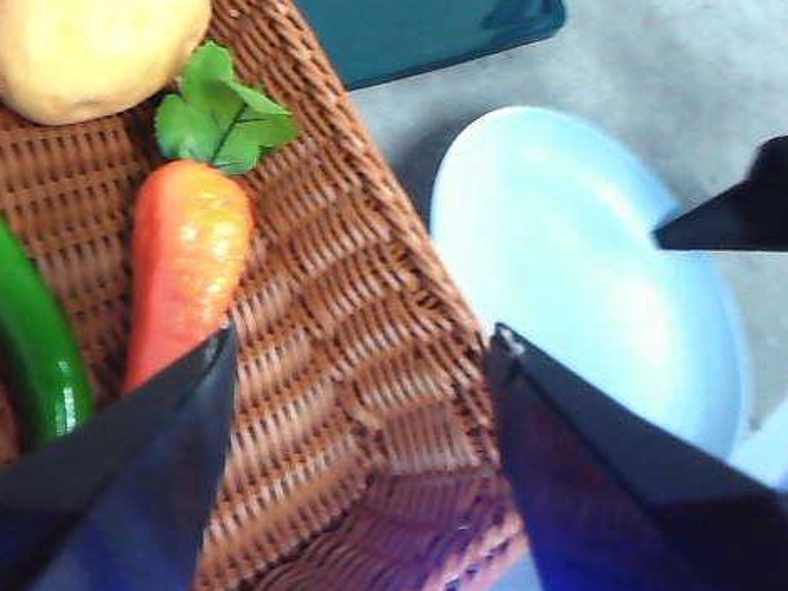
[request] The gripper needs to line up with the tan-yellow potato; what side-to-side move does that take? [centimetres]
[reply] left by 9.1
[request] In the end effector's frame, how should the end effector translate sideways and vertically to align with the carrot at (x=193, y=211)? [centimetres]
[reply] left by 6.0, then down by 2.6
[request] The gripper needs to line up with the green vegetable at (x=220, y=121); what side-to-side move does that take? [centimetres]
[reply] left by 5.3
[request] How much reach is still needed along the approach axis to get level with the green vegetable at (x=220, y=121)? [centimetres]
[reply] 15.9
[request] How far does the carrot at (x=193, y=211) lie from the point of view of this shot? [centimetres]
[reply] 26.6
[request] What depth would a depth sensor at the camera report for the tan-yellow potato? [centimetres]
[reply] 26.3
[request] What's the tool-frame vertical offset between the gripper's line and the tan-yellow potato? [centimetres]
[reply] up by 3.8
